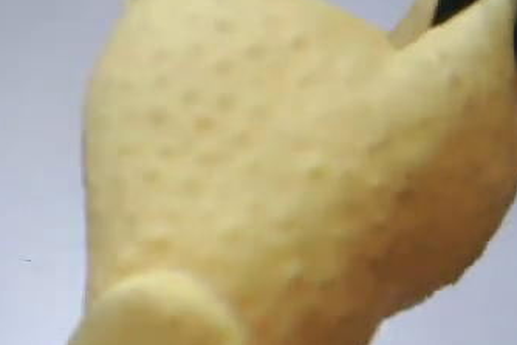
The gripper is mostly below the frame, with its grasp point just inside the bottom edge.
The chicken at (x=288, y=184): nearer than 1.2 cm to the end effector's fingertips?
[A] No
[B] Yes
A
